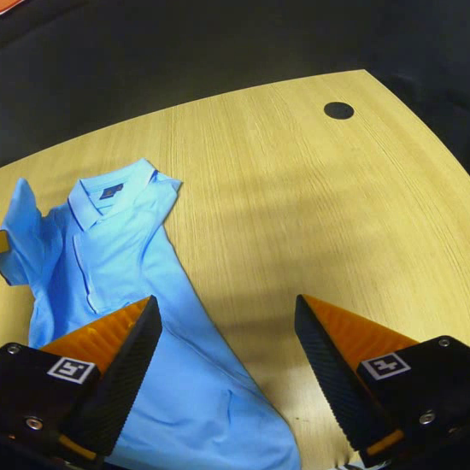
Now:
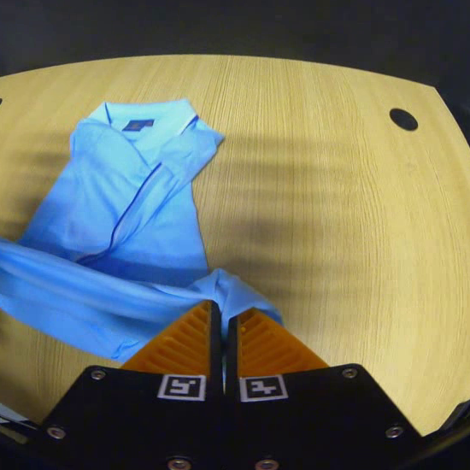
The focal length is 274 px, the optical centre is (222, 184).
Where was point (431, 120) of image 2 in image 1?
[366, 101]
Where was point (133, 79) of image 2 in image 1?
[97, 151]
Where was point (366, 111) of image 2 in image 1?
[301, 116]
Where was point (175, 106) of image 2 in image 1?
[137, 166]
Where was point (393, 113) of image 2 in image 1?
[327, 108]
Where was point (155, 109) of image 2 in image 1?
[122, 174]
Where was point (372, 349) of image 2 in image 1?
hidden
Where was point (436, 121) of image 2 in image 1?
[372, 100]
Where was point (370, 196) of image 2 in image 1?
[321, 190]
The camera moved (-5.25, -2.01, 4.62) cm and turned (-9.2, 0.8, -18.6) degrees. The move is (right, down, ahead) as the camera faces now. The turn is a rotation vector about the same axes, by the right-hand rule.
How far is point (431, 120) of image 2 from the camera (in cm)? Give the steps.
Same point in image 1: (366, 101)
Lens distortion: too large to triangulate
Estimated depth ≈ 36.3 cm
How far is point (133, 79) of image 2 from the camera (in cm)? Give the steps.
Same point in image 1: (97, 151)
Lens distortion: too large to triangulate
Estimated depth ≈ 45.9 cm
